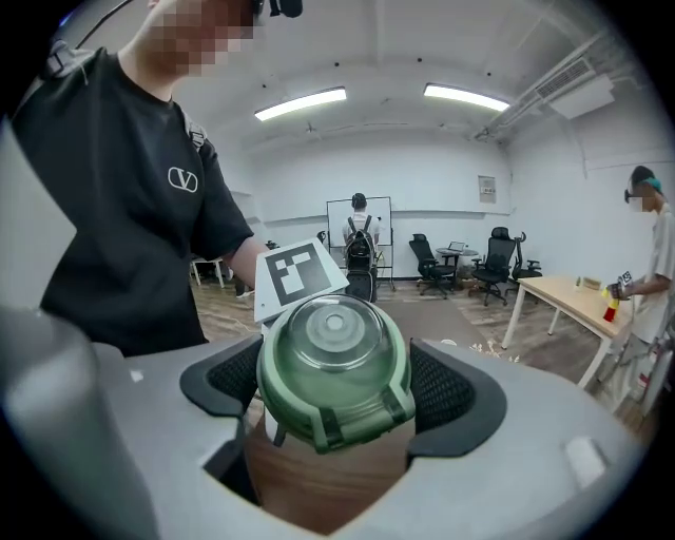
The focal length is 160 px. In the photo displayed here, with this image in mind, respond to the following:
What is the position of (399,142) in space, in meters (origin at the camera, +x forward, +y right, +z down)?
(2.624, 1.273, -2.418)

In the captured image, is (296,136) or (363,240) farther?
(296,136)

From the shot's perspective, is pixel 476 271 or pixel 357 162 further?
pixel 357 162

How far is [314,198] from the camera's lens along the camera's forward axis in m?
3.239

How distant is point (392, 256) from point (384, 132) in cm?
260.7

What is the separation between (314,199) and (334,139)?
1.370 m

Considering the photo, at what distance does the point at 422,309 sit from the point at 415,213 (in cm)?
270.6

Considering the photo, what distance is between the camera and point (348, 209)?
3.050m

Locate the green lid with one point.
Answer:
(335, 363)

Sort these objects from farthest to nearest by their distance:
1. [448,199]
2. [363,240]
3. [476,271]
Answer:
[448,199], [476,271], [363,240]

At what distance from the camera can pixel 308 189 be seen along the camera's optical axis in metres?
3.213

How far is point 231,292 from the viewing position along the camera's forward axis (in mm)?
3083

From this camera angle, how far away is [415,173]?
2720 millimetres

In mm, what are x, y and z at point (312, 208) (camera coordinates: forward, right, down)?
(3294, -493, -1181)

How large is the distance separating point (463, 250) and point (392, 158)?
224.8 centimetres

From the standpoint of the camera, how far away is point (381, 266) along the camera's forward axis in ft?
10.679

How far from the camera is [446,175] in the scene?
2.578 meters

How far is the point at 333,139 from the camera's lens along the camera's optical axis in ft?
9.373
